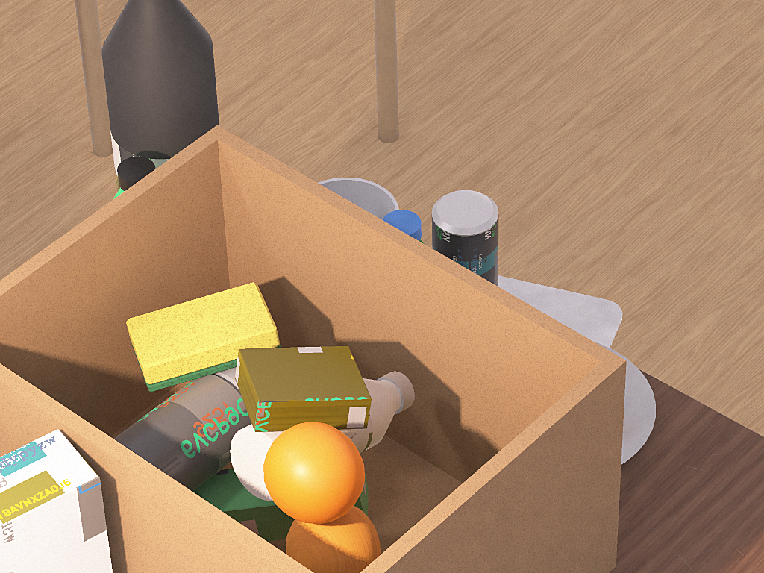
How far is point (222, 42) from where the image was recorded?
396.1 cm

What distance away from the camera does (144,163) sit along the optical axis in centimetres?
224.0

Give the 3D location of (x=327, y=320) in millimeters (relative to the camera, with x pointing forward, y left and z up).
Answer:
(2230, 42, -27)

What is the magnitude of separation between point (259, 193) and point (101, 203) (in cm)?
155.0

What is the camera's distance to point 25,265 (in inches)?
82.59

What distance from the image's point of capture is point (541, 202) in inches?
145.86

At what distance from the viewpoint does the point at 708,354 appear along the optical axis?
11.469 feet

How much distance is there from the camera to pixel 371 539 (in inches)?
79.48

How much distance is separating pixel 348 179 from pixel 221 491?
1.066 feet

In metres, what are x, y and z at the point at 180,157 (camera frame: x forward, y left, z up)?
(2.181, 0.154, 0.098)

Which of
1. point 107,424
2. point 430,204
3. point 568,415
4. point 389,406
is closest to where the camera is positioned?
point 568,415

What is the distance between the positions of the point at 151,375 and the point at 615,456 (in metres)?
0.350

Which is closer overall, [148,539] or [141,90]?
[148,539]

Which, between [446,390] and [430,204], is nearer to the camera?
[446,390]

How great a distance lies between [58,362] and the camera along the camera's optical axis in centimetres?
216.8

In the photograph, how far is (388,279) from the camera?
2140 millimetres

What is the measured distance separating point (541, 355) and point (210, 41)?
40.3 centimetres
